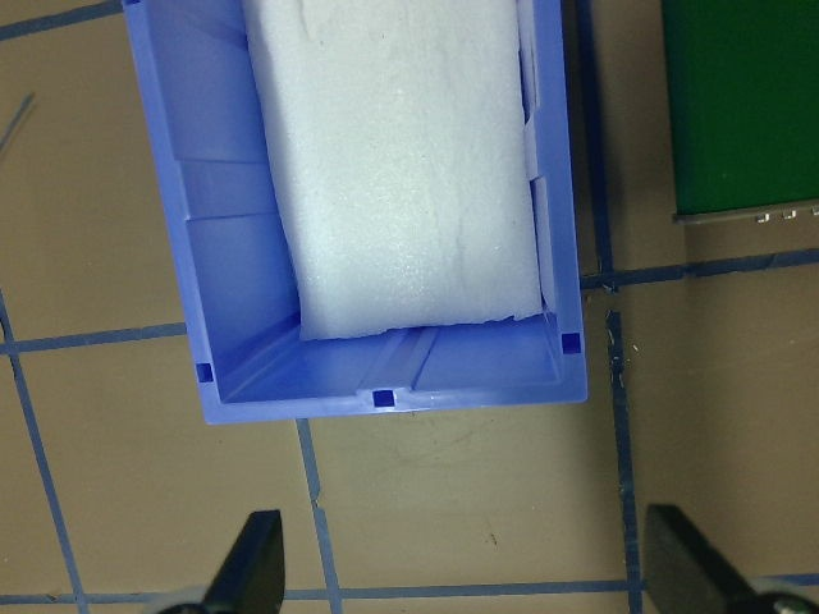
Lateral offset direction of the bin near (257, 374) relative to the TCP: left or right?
Left

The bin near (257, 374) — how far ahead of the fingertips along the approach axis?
19.4 centimeters

